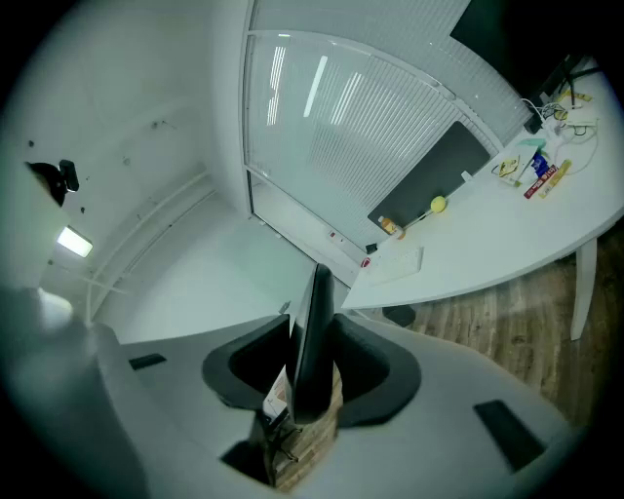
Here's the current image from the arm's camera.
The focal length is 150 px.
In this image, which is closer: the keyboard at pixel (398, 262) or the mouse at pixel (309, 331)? The mouse is nearer.
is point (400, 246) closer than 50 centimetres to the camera No
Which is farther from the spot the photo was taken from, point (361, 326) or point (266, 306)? Point (266, 306).
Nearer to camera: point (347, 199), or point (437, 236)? Should be point (437, 236).
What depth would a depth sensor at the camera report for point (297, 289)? Close to 187 centimetres.
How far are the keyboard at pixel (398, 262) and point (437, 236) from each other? My estimate is 21 centimetres.
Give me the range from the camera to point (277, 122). That's 79 centimetres.
